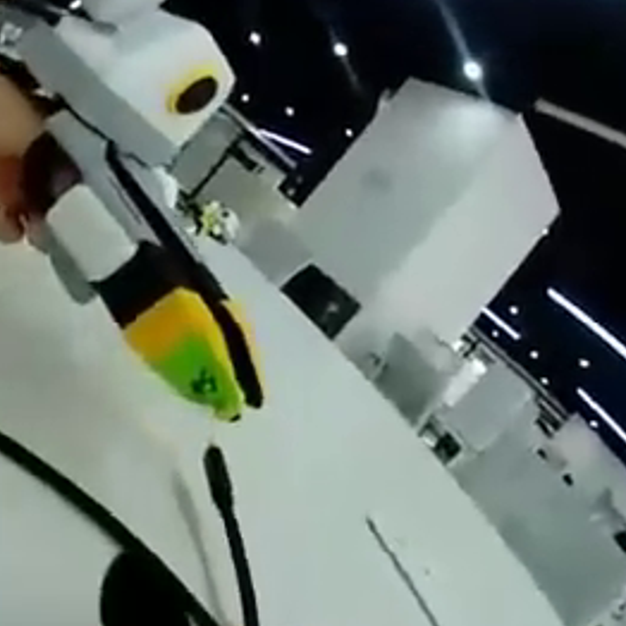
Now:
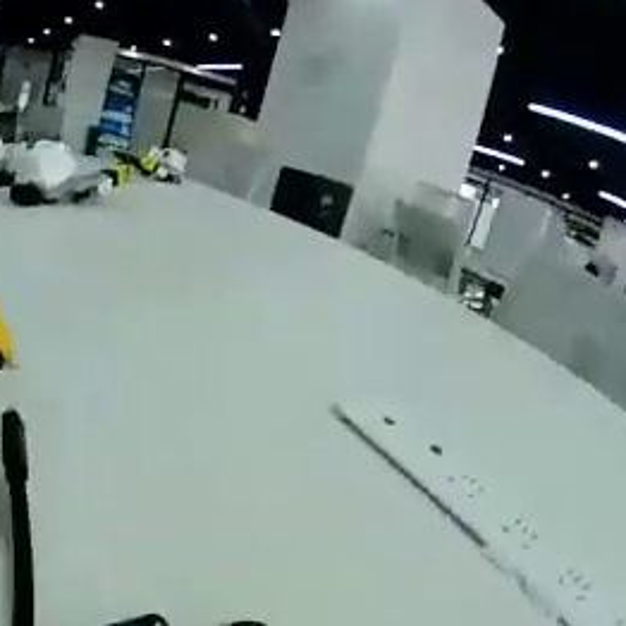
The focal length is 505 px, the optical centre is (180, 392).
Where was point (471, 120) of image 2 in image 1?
[492, 284]
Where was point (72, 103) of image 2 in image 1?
hidden
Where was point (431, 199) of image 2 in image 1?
[426, 343]
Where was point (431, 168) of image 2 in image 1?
[438, 315]
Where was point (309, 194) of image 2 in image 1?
[319, 295]
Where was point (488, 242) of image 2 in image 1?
[461, 401]
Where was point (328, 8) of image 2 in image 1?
[413, 133]
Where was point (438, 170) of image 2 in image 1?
[443, 319]
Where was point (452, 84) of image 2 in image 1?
[489, 248]
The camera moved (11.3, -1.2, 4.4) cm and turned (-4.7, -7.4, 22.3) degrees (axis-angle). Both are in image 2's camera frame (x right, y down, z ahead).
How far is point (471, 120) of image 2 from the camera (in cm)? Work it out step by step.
Same point in image 1: (492, 284)
Lens distortion: too large to triangulate
Estimated depth ~ 251.8 cm
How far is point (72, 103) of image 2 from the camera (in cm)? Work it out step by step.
Same point in image 1: hidden, so can't triangulate
Estimated depth ~ 633.1 cm
